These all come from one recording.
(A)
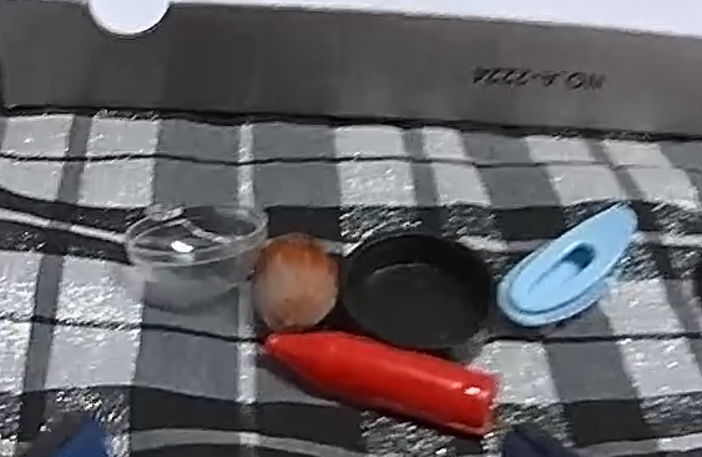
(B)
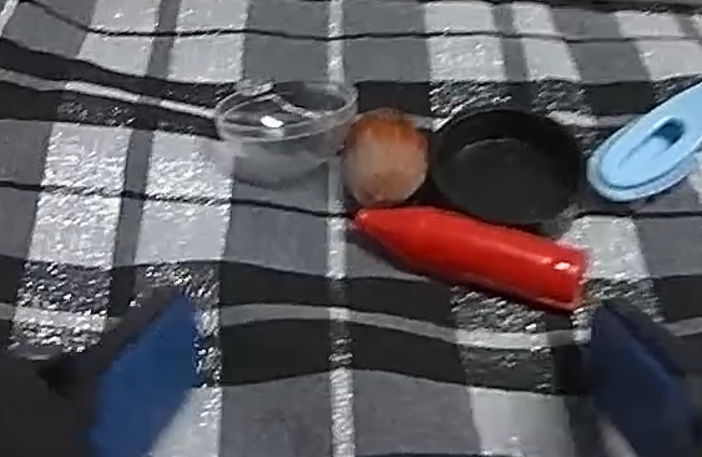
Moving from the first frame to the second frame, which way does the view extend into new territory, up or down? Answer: Down
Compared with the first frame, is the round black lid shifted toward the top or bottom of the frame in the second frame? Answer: Top
